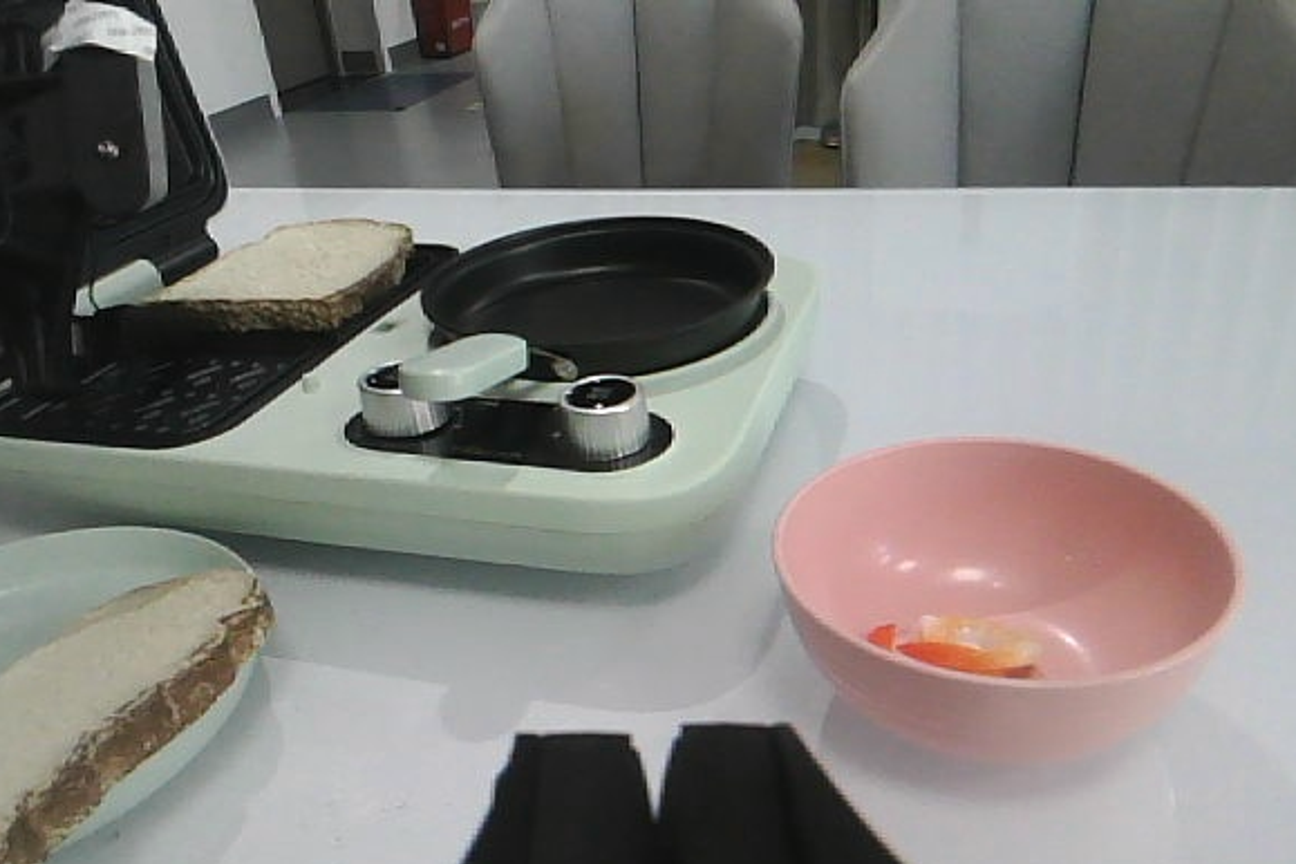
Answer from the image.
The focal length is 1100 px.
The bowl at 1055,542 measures 12.1 cm across.
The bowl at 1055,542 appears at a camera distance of 37.8 cm.
